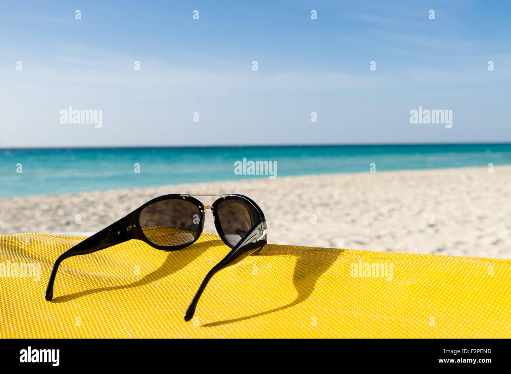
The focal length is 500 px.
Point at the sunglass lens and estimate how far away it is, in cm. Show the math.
Pixel: (170, 222)
Edges: (140, 223), (199, 220)
Apparent size = √((199 − 140)² + (223 − 220)²) = 59 px
Actual size ≈ 5.7 cm
Depth = focal length × actual size / apparent size = 500 × 5.7 / 59 = 48.3 cm
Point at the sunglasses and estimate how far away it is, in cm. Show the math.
Pixel: (182, 231)
Edges: (56, 260), (265, 220)
Apparent size = √((265 − 56)² + (260 − 220)²) = 213 px
Actual size ≈ 19.8 cm
Depth = focal length × actual size / apparent size = 500 × 19.8 / 213 = 46.5 cm
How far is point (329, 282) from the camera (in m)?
0.384
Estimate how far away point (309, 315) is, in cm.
35.1
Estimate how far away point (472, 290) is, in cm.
35.6
